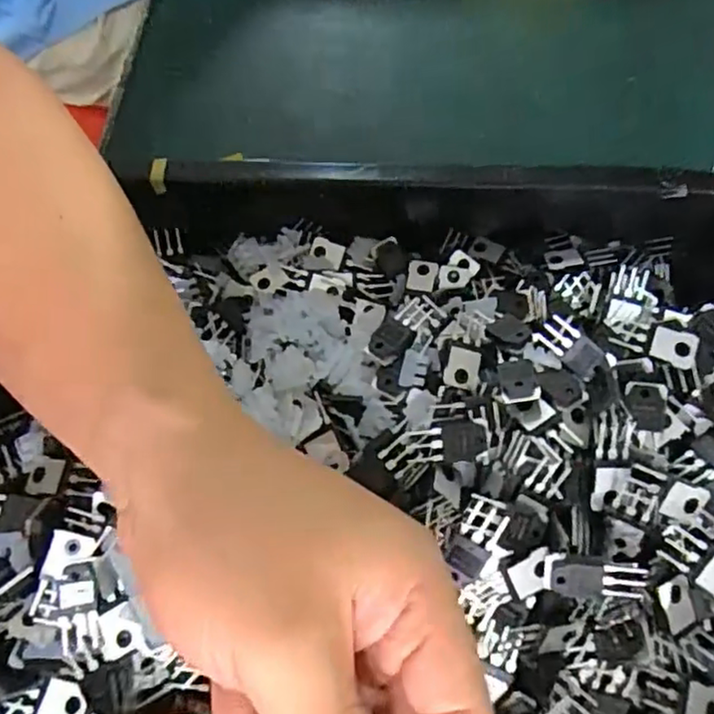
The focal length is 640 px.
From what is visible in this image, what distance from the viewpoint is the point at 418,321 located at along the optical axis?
28.5 cm

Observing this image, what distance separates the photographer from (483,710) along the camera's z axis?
6.99 inches

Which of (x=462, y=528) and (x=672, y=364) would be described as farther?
(x=672, y=364)

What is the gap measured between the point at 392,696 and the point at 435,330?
14.6 cm

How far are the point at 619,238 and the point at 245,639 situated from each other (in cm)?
26.8

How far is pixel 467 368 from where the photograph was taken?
0.281 meters

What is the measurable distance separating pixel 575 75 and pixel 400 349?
39.3 cm

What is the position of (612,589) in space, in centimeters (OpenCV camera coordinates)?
(9.2, 8.1, 23.7)

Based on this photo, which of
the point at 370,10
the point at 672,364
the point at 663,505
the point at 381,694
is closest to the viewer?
the point at 381,694

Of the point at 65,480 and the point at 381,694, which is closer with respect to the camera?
the point at 381,694

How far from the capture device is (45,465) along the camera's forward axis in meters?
0.287

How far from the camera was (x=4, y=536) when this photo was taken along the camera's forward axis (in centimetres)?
27.6

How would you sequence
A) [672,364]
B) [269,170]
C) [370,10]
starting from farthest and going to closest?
[370,10] > [269,170] > [672,364]

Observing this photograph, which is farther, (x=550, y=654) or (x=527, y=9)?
(x=527, y=9)

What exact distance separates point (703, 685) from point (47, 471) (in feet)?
0.879

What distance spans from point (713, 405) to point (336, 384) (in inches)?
6.14

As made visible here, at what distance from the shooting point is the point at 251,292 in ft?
1.078

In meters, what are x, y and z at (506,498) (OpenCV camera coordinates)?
(0.057, 0.051, 0.247)

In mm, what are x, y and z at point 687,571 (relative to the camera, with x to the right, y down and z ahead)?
(122, 77, 241)

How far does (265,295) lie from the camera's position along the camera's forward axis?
32.5 centimetres

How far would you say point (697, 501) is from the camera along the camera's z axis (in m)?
0.244

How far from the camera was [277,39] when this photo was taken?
1.636ft

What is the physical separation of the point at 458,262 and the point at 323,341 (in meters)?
0.087
